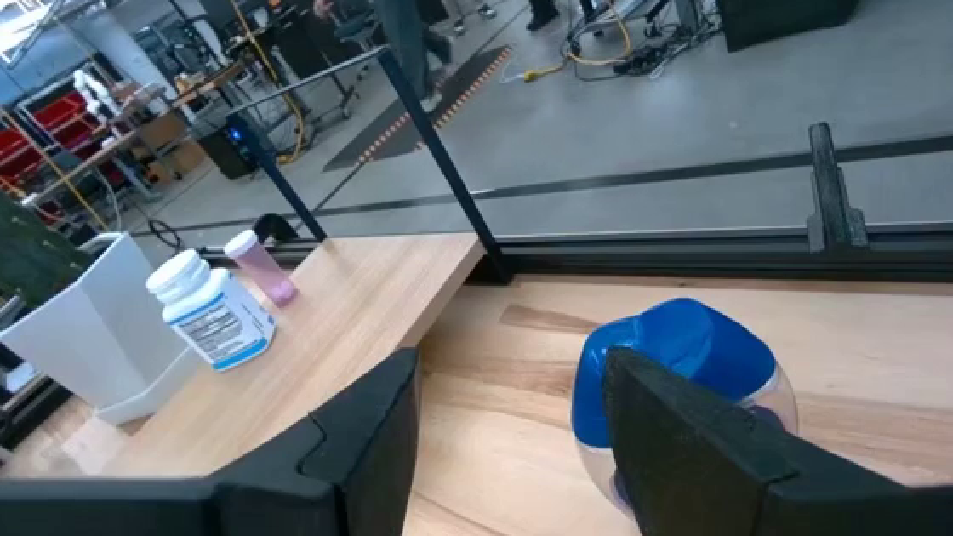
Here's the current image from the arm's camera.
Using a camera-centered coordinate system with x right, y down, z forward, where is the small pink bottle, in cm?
-16.6, -2.1, 42.2
